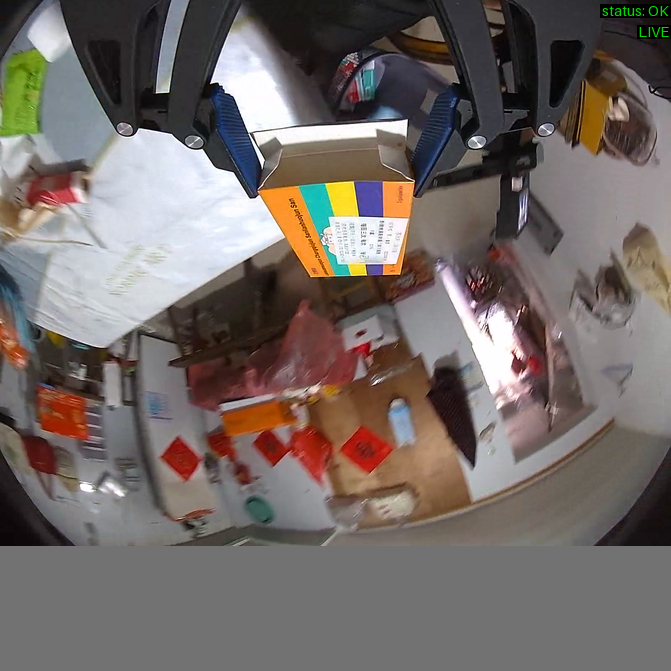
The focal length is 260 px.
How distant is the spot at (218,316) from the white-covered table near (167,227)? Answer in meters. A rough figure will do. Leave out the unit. 1.9
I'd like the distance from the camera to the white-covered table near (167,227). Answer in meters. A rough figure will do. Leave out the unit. 0.3
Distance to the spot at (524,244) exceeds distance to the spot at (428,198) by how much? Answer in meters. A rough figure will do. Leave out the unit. 0.4
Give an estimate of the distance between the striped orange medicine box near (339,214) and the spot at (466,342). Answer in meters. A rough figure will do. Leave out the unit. 2.0
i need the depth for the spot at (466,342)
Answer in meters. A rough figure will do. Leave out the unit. 1.7
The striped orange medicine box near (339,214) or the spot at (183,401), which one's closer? striped orange medicine box near (339,214)
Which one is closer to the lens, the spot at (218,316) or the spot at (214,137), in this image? spot at (214,137)
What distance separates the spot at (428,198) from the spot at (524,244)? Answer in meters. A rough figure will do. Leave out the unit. 1.2
